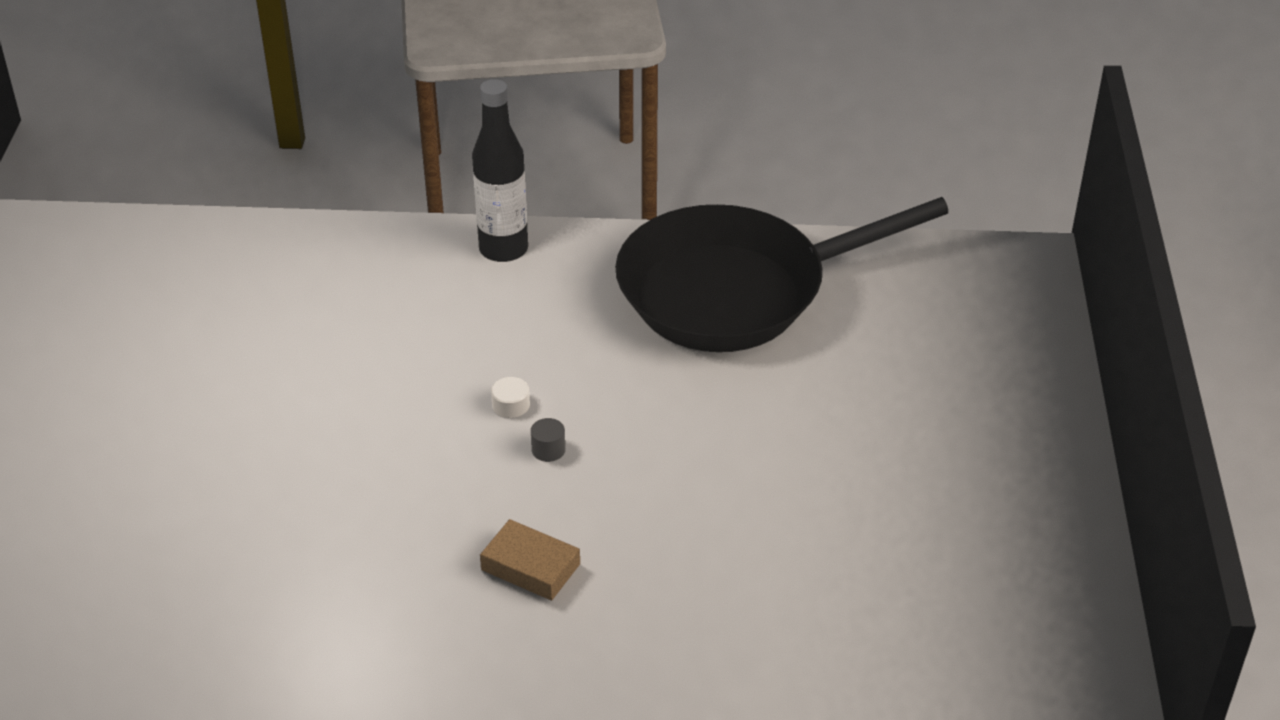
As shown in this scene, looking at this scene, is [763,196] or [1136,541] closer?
[1136,541]

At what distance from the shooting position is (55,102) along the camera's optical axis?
12.726 ft

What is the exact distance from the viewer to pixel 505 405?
207.4 centimetres

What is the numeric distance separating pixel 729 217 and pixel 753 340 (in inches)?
8.35

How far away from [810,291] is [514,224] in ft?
1.175

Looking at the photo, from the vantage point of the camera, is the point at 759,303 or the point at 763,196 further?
the point at 763,196

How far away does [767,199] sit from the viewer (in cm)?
364.0

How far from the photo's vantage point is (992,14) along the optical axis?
13.523 ft

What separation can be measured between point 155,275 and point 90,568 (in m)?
0.462

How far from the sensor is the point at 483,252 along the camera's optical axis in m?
2.290

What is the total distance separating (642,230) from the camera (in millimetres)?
2264

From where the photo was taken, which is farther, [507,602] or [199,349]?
[199,349]

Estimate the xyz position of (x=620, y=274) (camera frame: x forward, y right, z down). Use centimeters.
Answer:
(220.6, -2.3, -9.9)

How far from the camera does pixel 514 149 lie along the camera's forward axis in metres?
2.195

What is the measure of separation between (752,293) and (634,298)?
0.141 metres

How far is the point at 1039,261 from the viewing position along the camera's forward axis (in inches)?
90.03

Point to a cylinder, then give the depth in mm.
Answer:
(548, 439), 2021 mm

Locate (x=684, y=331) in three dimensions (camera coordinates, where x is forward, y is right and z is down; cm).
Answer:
(212.6, 5.0, -3.2)
